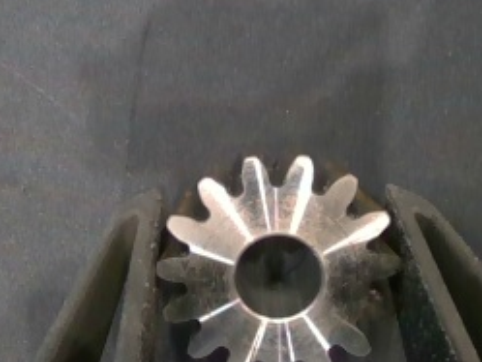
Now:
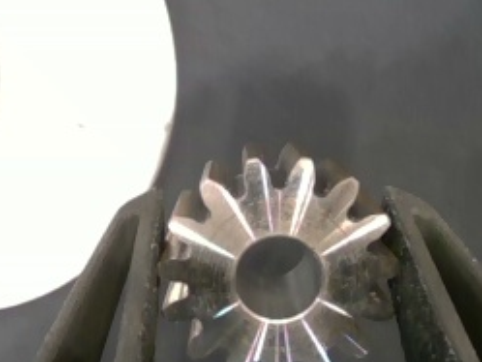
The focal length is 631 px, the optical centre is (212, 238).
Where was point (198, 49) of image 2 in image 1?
out of view
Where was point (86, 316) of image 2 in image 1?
on the gripper
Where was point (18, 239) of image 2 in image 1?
out of view
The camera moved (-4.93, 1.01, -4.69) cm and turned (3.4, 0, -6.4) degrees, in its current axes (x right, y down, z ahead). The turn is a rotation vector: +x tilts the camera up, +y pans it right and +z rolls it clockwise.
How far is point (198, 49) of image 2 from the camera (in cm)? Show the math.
Same point in image 1: out of view, so can't triangulate
Depth by eye ~ 17.3 cm
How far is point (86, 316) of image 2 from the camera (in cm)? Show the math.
Same point in image 1: it moves with the camera, so can't triangulate
Depth by eye ~ 9.0 cm
